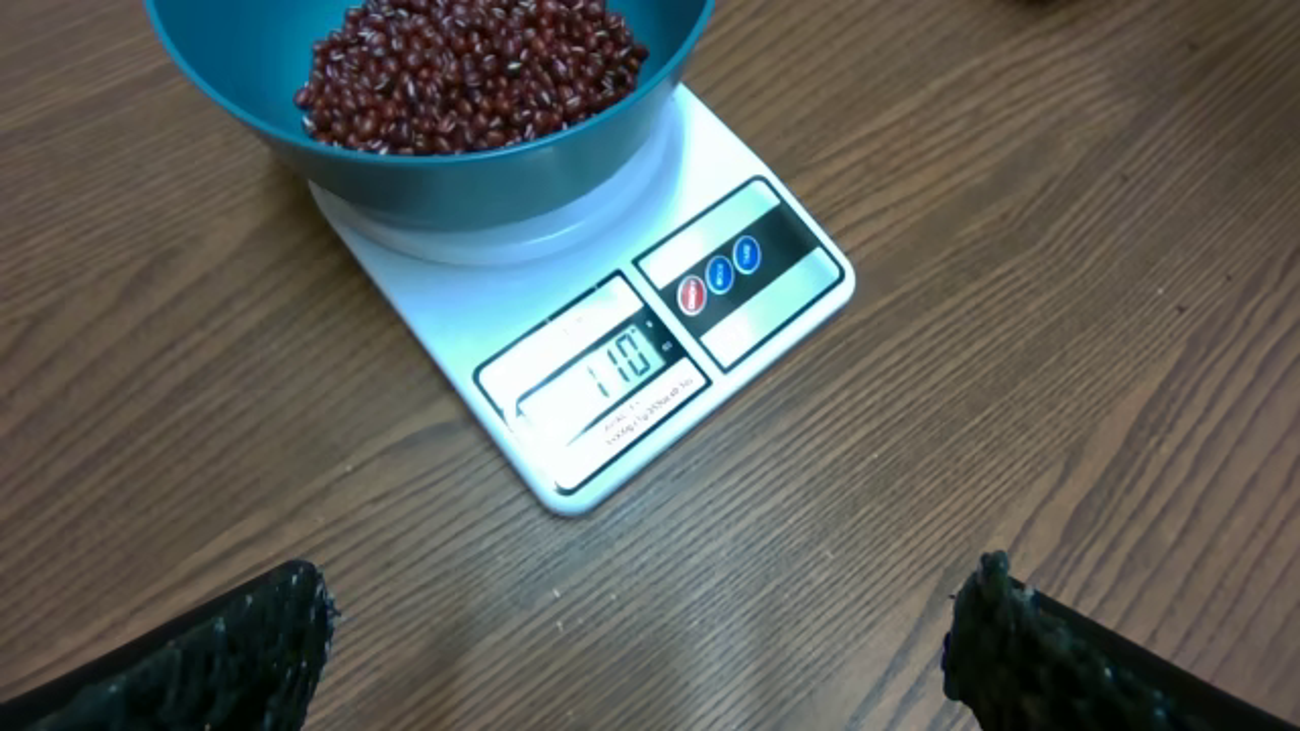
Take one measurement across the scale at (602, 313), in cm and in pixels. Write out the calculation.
Physical size: about 15.0 cm
Opposite edges: (436, 360), (734, 135)
Apparent size = sqrt((734 - 436)^2 + (360 - 135)^2) = 373 px
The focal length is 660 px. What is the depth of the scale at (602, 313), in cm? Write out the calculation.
Depth = focal length * physical size / apparent size = 660 * 15.0 / 373 = 26.5 cm
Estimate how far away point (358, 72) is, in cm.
23.7
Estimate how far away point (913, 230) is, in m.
0.29
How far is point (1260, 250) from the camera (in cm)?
29.9
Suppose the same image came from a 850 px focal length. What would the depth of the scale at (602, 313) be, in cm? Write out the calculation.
Depth = focal length * physical size / apparent size = 850 * 15.0 / 373 = 34.2 cm
